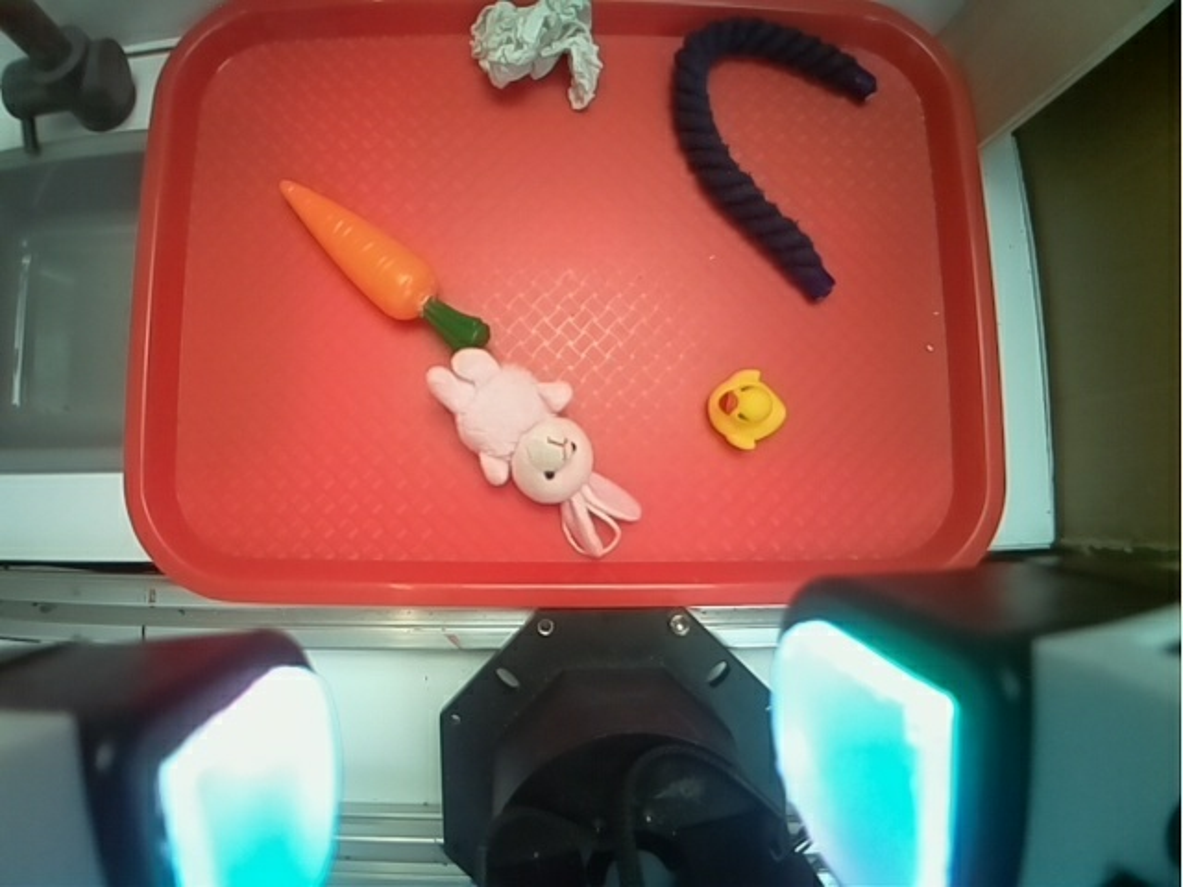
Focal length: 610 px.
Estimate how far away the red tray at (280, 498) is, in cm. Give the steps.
Physical size ≈ 41.0 cm
Opposite edges: (134, 303), (989, 303)
Size in the image = 989 − 134 = 855 px
Depth = focal length × physical size / size in the image = 610 × 41.0 / 855 = 29.3 cm
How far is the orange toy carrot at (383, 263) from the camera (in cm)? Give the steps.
Physical size ≈ 2.6 cm
Opposite edges: (360, 289), (400, 245)
Size in the image = √((400 − 360)² + (289 − 245)²) = 59 px
Depth = focal length × physical size / size in the image = 610 × 2.6 / 59 = 26.9 cm
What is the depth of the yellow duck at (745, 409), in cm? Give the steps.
Physical size ≈ 3.0 cm
Opposite edges: (717, 431), (772, 390)
Size in the image = √((772 − 717)² + (431 − 390)²) = 69 px
Depth = focal length × physical size / size in the image = 610 × 3.0 / 69 = 26.5 cm
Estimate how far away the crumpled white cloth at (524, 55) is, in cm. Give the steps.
Physical size ≈ 5.9 cm
Opposite edges: (474, 55), (597, 55)
Size in the image = 597 − 474 = 123 px
Depth = focal length × physical size / size in the image = 610 × 5.9 / 123 = 29.3 cm
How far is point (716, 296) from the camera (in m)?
0.292
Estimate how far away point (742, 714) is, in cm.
26.1
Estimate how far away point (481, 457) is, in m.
0.266
